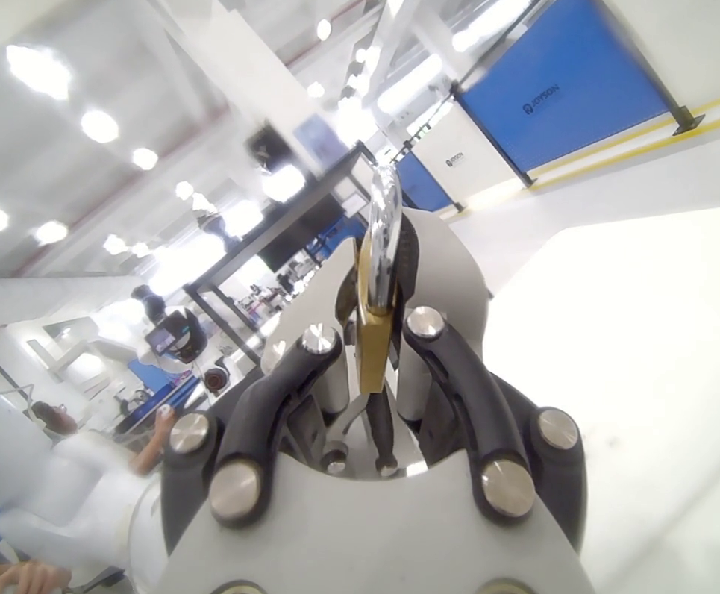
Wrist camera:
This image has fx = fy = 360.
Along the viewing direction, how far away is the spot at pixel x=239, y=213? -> roughly 587 cm
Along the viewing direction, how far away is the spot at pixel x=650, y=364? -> roughly 32 cm
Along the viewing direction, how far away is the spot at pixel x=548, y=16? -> roughly 181 cm
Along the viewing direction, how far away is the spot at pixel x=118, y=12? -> roughly 287 cm
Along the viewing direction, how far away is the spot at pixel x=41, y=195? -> roughly 417 cm
